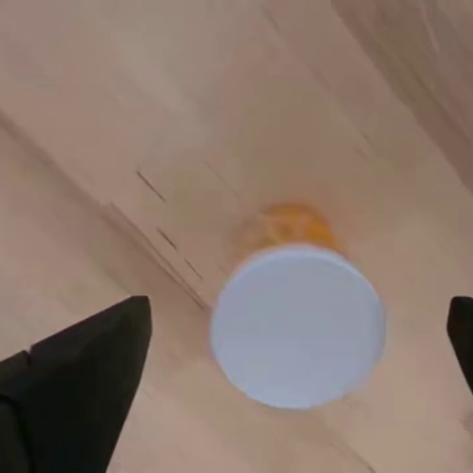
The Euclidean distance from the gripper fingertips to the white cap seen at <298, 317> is 0.5 cm.
